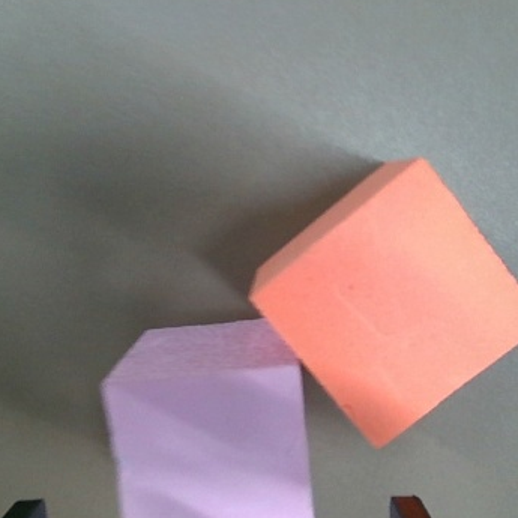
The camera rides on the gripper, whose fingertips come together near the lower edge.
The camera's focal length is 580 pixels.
where's the purple block at (x=203, y=398) from the tool tip, lateral vertical and depth
left by 0.5cm; up by 2.9cm; forward by 0.8cm
Camera view: the orange block at (x=394, y=299) left or right of the gripper?
right
